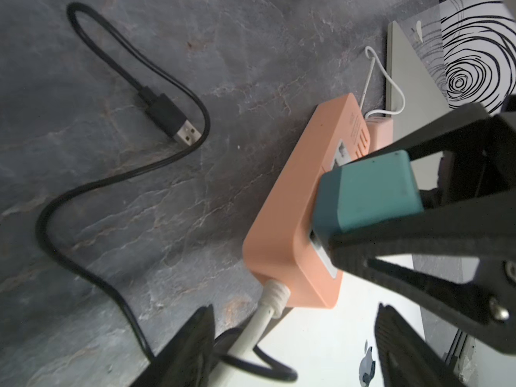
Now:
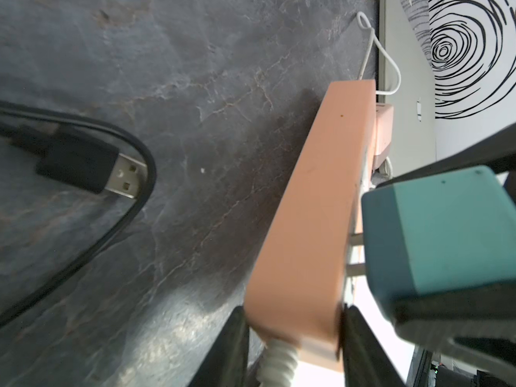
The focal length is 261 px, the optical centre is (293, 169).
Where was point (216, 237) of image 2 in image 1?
[245, 196]
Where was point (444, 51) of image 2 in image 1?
[460, 82]
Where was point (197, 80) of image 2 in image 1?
[239, 87]
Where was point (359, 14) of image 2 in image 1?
[367, 48]
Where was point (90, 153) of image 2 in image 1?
[177, 121]
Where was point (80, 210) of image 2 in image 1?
[166, 155]
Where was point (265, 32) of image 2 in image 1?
[287, 59]
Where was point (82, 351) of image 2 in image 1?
[161, 241]
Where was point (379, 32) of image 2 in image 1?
[386, 63]
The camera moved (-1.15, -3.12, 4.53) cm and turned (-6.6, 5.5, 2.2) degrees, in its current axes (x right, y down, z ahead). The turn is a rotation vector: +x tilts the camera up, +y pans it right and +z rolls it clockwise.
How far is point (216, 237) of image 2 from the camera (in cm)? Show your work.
Same point in image 1: (245, 196)
Lens distortion: small
With the camera's turn undone = (245, 196) rotated by (6.6, -5.5, -2.2) degrees = (219, 168)
Shift in y = 168 - 237 = -69 px
Pixels from centre = 168 - 169 = -1 px
Depth = (focal length * move down - pixels from centre * move ahead) / shift = (261 * (-3.12) - (-1) * 4.53) / (-69) = (-814.32 - (-4.53)) / (-69) = -809.79 / (-69) = 11.7 cm
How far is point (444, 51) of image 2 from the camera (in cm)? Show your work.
Same point in image 1: (460, 82)
Lens distortion: small, but non-square pixels can throw off triangulation
Depth by eye ≈ 62.2 cm
